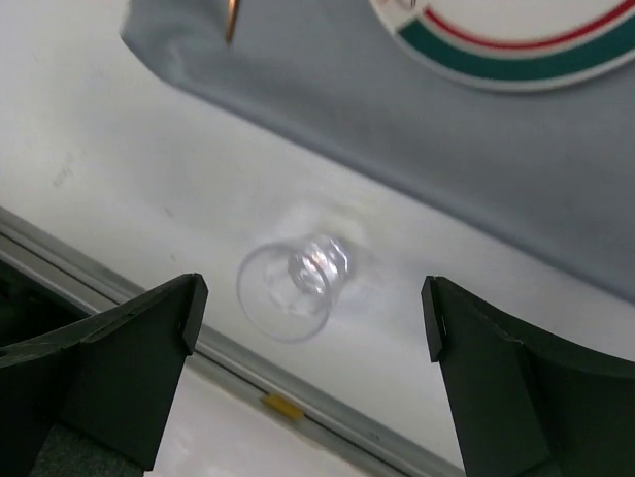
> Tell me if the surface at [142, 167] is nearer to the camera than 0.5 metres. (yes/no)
yes
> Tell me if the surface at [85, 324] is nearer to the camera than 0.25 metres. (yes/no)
yes
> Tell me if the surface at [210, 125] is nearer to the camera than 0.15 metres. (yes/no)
no
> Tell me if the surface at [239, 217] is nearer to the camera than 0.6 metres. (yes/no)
yes
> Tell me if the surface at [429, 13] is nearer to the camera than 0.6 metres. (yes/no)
yes
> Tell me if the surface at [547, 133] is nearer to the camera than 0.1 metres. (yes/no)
no
